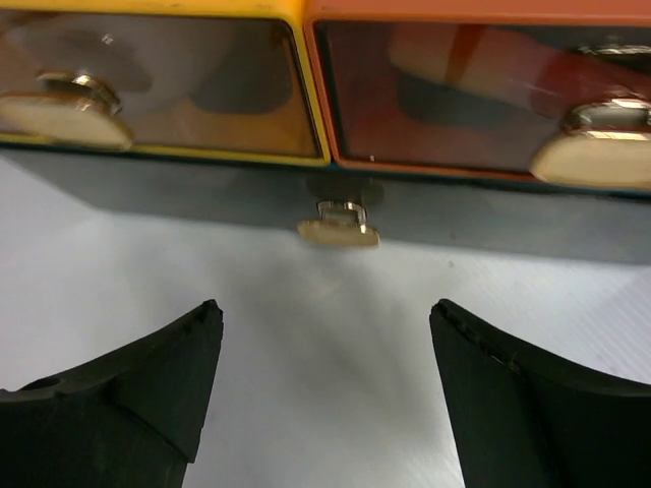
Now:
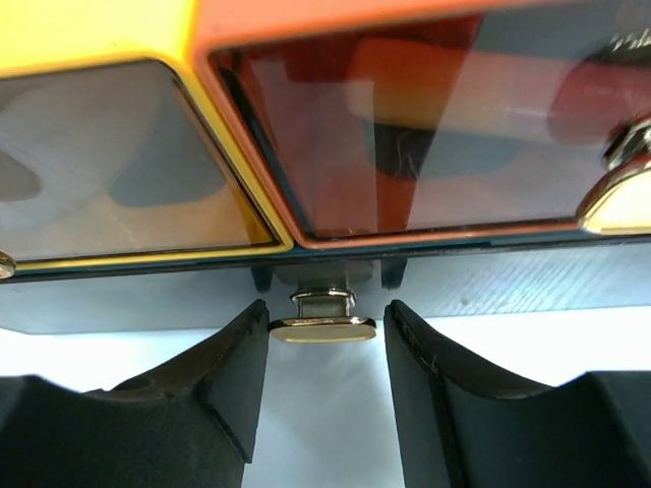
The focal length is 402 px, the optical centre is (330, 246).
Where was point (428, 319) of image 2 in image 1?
[420, 245]
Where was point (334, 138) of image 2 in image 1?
[378, 85]
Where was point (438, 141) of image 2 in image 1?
[446, 98]
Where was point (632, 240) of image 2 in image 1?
[579, 196]
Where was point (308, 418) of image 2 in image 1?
[312, 306]
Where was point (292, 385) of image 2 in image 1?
[303, 280]
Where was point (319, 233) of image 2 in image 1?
[351, 154]
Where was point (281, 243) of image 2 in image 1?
[322, 158]
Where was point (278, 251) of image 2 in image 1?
[318, 164]
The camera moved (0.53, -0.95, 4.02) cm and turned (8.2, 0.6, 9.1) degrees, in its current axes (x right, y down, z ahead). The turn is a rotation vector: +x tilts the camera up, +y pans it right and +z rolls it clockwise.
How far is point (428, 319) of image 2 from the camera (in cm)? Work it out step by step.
Match in image 1: (420, 245)
Lens distortion: small
Corrected for the turn = (420, 245) rotated by (-8.2, -0.6, -9.1) degrees = (420, 289)
Parallax in y = 289 - 319 = -30 px
Pixels from centre = 289 - 246 = 43 px
Depth = (focal length * move down - pixels from centre * move ahead) / parallax = (402 * (-0.95) - 43 * 4.02) / (-30) = (-381.9 - 172.86) / (-30) = -554.76 / (-30) = 18.5 cm
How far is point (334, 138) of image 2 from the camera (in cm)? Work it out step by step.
Match in image 1: (378, 85)
Lens distortion: small
Corrected for the turn = (378, 85) rotated by (-8.2, -0.6, -9.1) degrees = (351, 144)
Parallax in x = 351 - 334 = 17 px
Pixels from centre = 351 - 330 = 21 px
Depth = (focal length * move right - pixels from centre * move ahead) / parallax = (402 * 0.53 - 21 * 4.02) / 17 = (213.06 - 84.42) / 17 = 128.64 / 17 = 7.6 cm
